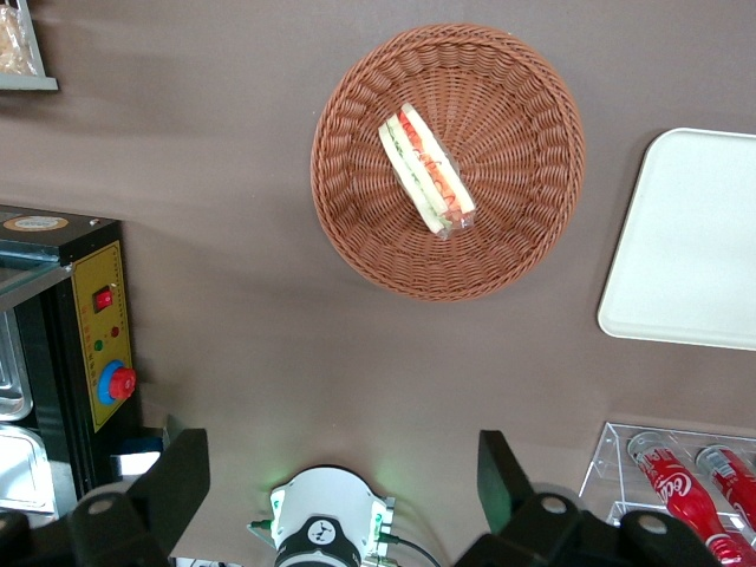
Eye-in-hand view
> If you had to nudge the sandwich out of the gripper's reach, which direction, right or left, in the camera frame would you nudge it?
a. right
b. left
a.
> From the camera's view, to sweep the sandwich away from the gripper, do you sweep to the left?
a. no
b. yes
a.
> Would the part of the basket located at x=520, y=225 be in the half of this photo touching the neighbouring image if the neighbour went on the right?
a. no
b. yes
b.
